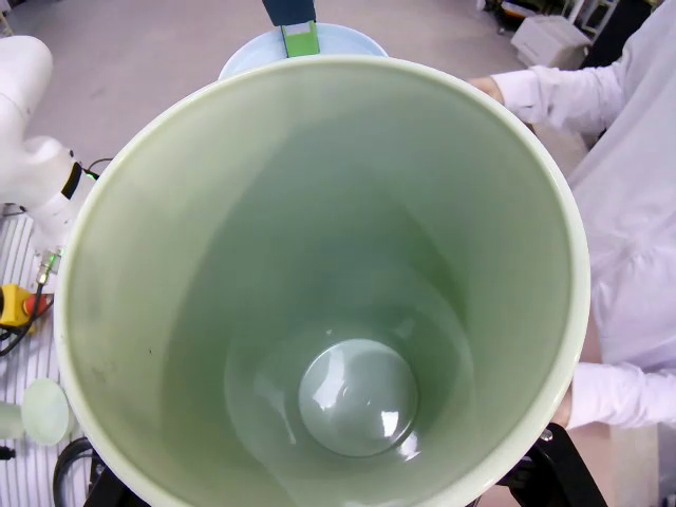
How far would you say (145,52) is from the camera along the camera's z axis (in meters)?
1.881

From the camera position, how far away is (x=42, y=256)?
1.733 feet

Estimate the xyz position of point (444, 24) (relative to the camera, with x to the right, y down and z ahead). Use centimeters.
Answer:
(65.0, -153.2, 209.1)

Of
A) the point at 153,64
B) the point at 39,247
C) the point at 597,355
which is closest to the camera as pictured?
the point at 597,355

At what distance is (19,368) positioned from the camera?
0.513m

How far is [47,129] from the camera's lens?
1657 millimetres

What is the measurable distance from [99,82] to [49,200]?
77.62 inches

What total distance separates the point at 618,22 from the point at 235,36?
6.956 feet

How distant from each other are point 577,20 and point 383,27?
5.423ft

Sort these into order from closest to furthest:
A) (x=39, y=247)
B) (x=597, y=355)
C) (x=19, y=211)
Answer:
(x=597, y=355), (x=39, y=247), (x=19, y=211)

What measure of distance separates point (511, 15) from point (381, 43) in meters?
1.032

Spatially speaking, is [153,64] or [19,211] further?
[153,64]

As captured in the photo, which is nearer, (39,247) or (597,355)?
(597,355)

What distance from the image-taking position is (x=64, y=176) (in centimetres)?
43.7

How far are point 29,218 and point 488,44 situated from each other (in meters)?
2.483

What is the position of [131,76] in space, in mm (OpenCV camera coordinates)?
(-1221, -1069, 1794)

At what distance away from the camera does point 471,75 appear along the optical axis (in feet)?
6.195

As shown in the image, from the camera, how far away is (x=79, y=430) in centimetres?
47.8

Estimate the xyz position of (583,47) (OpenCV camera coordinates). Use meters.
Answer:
(1.442, -1.292, 1.722)

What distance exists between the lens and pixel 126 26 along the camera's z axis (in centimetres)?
201.4

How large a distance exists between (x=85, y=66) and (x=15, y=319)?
2240mm

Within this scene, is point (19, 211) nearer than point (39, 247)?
No

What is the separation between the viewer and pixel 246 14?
2034 millimetres
